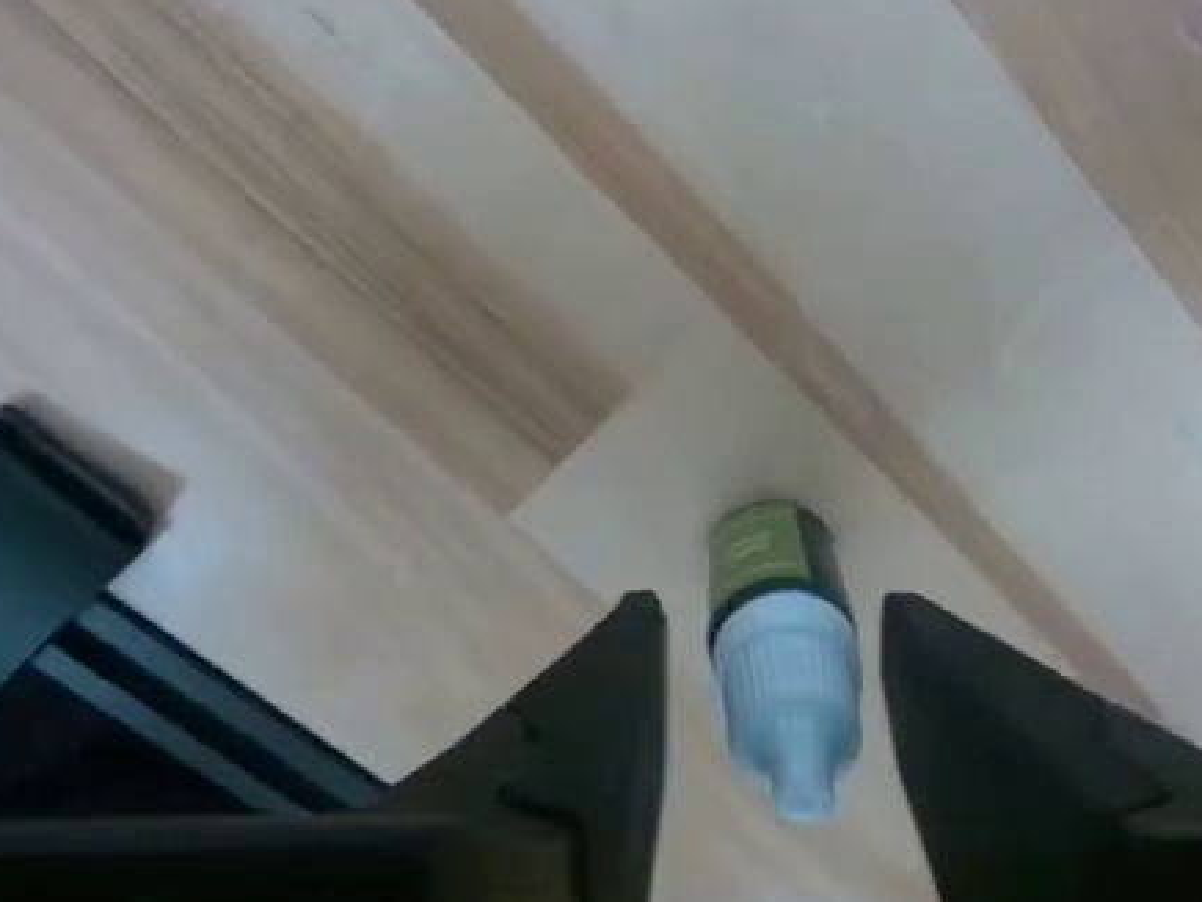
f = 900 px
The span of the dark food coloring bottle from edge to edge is 0.7 in.
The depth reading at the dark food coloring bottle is 4.1 in.
